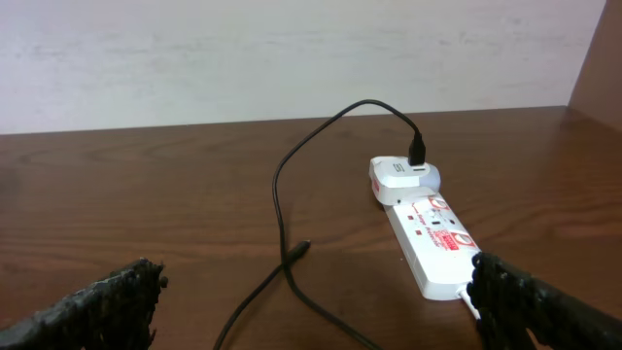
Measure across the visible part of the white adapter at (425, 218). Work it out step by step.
True span ~ 15.6 cm
Edge pixels: (396, 157), (463, 297)
Span in the image = sqrt((463 - 396)**2 + (297 - 157)**2) = 155 px
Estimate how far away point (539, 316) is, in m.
0.069
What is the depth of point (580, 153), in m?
0.467
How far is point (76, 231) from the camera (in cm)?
36.5
